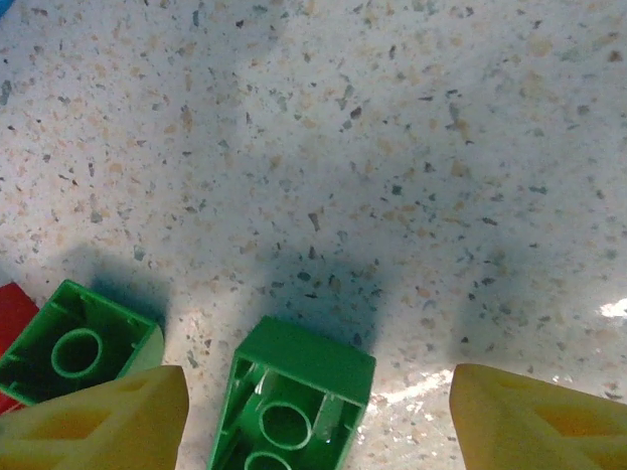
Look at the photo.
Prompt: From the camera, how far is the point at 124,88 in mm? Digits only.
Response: 105

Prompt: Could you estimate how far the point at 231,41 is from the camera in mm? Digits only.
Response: 95

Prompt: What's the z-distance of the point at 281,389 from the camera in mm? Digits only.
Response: 93

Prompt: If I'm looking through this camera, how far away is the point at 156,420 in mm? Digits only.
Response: 77

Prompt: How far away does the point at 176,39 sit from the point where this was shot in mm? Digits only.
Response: 98

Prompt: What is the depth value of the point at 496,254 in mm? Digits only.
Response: 91

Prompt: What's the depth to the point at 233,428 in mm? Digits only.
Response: 102

